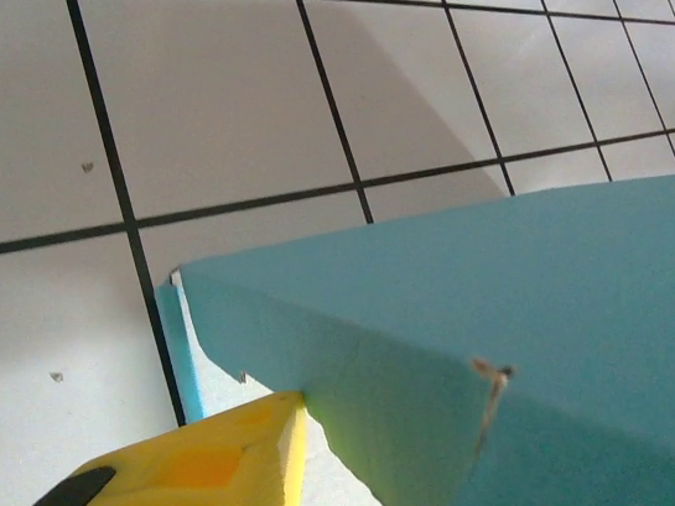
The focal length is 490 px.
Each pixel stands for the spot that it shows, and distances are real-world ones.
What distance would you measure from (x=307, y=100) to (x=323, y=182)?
40 mm

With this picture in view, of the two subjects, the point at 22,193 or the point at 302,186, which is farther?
the point at 302,186

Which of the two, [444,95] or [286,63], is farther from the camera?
[444,95]

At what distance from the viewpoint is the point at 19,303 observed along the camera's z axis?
15.8 centimetres

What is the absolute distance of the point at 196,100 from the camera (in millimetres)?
200

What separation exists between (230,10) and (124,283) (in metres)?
0.129

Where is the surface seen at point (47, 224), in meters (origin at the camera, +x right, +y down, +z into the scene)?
(-0.097, -0.010, 0.166)

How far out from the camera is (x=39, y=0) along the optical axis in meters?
0.180

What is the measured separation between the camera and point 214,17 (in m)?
0.212

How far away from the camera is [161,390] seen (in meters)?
0.171

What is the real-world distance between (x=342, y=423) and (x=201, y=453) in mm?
22

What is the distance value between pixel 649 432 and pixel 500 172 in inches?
9.93

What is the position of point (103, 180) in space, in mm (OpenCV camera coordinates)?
(-84, -26, 177)

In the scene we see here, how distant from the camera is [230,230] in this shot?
19.5 cm

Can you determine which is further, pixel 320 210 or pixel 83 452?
pixel 320 210

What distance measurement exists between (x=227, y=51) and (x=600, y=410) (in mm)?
209

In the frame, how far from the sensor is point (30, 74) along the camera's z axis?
0.174m

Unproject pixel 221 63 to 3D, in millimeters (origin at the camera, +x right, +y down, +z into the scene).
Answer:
(-50, -81, 209)

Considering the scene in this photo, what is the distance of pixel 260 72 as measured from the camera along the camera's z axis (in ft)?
0.710

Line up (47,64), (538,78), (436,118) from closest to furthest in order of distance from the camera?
1. (47,64)
2. (436,118)
3. (538,78)

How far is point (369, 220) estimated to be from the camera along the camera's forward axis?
22.6cm

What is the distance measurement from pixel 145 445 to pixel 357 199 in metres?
0.166

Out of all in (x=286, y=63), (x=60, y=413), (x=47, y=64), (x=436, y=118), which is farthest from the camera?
(x=436, y=118)
